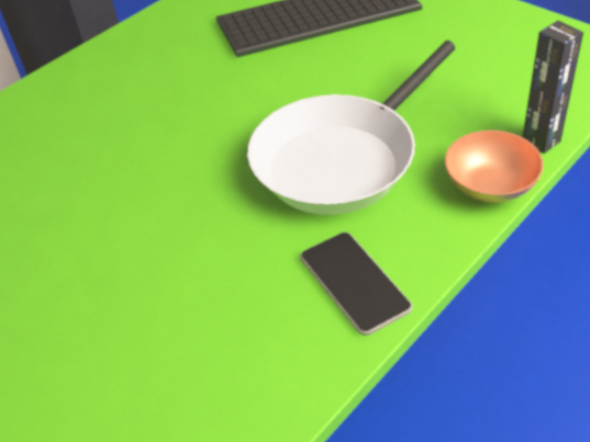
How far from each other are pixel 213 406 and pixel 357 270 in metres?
0.253

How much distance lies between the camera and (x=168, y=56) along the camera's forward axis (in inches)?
55.04

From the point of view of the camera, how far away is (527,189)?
1.032 m

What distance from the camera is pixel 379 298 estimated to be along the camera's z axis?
0.965 metres

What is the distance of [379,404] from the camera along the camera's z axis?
1.714 metres

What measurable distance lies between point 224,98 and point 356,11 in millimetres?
318

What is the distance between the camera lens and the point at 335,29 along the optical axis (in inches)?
55.25

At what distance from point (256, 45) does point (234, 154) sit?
27.2cm

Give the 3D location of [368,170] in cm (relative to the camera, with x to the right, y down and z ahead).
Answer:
(10.8, -7.4, 113.9)

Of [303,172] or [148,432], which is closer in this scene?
[148,432]

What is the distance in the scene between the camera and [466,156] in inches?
44.13

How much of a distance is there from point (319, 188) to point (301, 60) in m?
0.329

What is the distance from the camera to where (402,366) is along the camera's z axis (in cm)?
177.6

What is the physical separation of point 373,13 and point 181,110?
0.403 meters

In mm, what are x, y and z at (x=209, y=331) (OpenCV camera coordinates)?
(-105, 137, 965)

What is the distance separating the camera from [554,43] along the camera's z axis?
1015 millimetres

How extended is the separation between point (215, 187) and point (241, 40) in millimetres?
361

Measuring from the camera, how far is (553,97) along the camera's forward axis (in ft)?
3.491

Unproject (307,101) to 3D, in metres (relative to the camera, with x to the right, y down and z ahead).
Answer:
(0.019, -0.184, 1.204)
